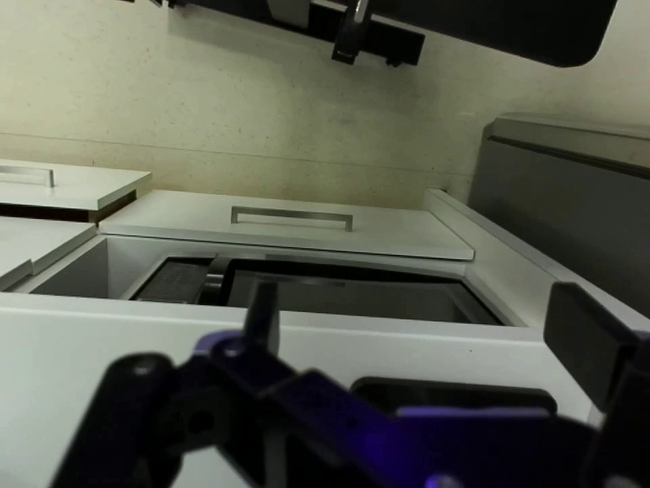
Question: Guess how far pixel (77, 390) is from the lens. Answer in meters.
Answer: The depth is 0.501 meters.

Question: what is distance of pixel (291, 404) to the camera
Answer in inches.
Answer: The depth is 3.5 inches.

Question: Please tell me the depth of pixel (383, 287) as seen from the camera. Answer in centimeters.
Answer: Somewhere near 84.0 centimeters.

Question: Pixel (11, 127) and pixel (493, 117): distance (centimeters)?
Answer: Roughly 123.9 centimeters.

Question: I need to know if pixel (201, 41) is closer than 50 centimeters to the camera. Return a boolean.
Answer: false

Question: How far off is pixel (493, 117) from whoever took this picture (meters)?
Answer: The depth is 1.319 meters.

